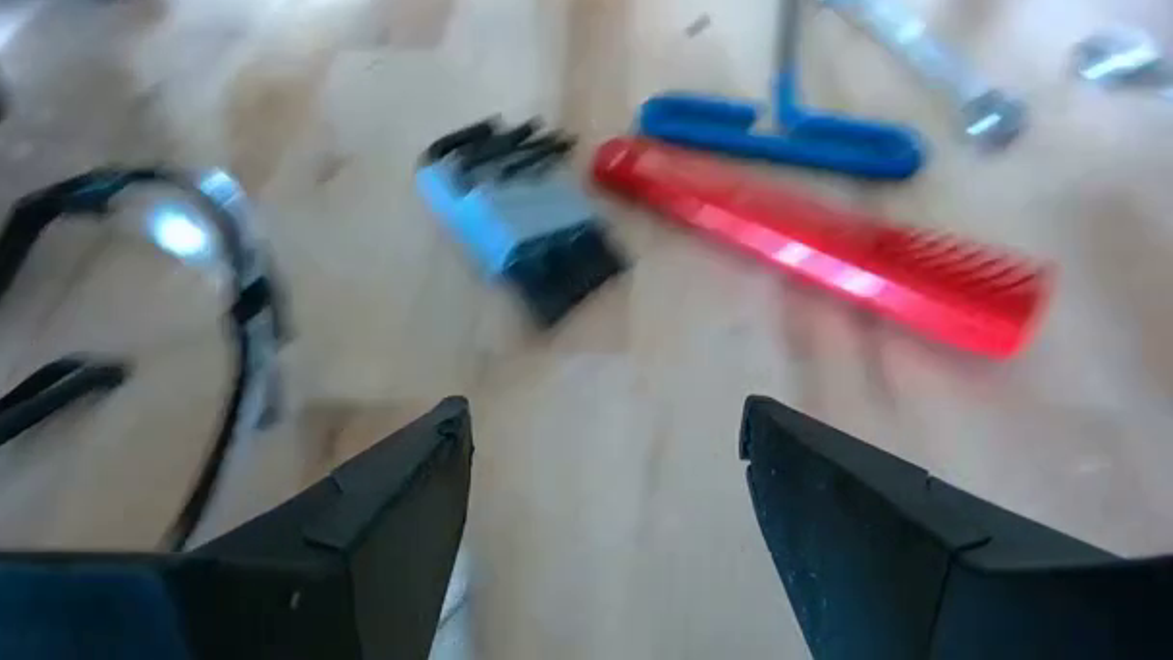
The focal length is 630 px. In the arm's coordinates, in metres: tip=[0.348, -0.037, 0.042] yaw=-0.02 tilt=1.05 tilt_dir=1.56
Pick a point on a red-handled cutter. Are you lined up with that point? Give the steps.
Red-handled cutter: at (948, 284)
Going straight down, the gripper lands at: (606, 534)
Error right in the picture ≈ 0.097 m
Error up in the picture ≈ 0.062 m
Picture right, in the arm's axes = (cos(yaw), sin(yaw)) = (cos(-0.02), sin(-0.02)) = (1.000, -0.020)
Picture up, in the arm's axes = (-sin(yaw), cos(yaw)) = (0.020, 1.000)
Move = error right × picture right + error up × picture up = 0.097 × (1.000, -0.020) + 0.062 × (0.020, 1.000) = (0.098, 0.060) m
Target = tip + move = (0.348, -0.037) + (0.098, 0.060) = (0.446, 0.023) m
Distance to move = √(0.098² + 0.060²) = 0.115 m
Lined up (within 0.02 m)? 0.115 ≥ 0.02, so no
